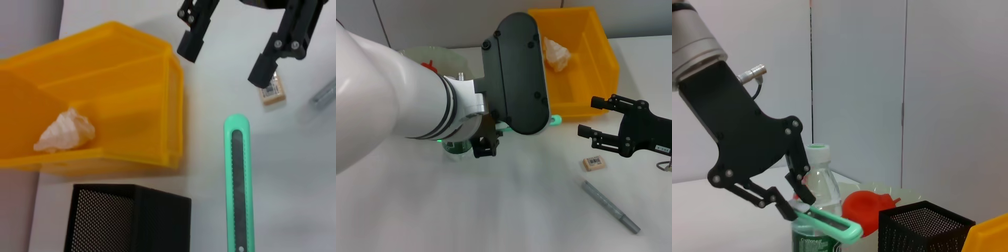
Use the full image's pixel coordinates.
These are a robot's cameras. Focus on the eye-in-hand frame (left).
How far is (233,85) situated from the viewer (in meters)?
0.37

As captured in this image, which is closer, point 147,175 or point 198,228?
point 198,228

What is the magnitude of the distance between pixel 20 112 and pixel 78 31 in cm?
19.9

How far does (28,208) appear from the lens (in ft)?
1.55

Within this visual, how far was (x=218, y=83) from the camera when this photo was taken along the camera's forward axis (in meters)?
0.38

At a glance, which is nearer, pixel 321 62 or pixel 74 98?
pixel 321 62

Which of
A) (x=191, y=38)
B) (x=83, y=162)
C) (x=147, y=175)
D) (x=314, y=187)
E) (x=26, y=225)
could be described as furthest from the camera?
(x=26, y=225)

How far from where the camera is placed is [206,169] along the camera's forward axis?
0.36m

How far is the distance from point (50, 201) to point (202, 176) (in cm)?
23.8

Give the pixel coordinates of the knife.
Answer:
[238, 184]

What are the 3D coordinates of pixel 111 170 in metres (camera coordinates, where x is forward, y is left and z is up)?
(0.406, 0.067, -0.055)

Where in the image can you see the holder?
[129, 218]

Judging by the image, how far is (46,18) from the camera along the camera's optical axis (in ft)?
2.01

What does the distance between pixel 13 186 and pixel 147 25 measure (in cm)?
30.1

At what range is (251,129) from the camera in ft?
1.14

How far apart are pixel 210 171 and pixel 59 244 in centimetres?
23.1

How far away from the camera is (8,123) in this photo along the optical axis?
0.40m

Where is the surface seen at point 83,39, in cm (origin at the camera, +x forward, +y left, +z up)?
(34.7, 8.7, 9.5)

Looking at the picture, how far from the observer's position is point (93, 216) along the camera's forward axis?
1.043 feet
